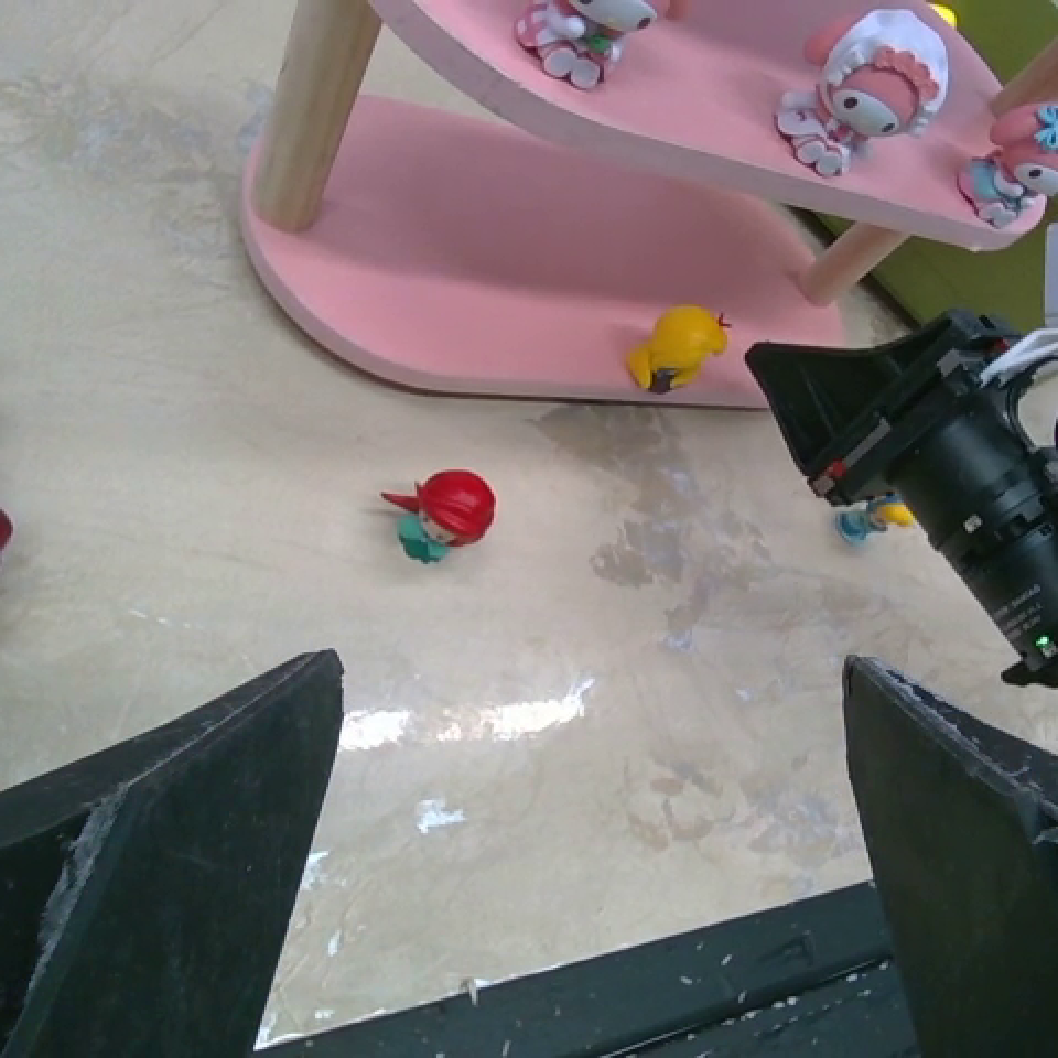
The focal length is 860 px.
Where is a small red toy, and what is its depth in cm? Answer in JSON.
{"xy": [452, 505], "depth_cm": 37.3}
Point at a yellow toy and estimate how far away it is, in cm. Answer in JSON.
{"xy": [688, 336], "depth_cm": 44.9}
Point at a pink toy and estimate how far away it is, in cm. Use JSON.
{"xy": [882, 87], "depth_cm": 31.3}
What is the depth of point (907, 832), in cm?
11.5
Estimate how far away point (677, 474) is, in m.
0.51
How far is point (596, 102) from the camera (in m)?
0.29
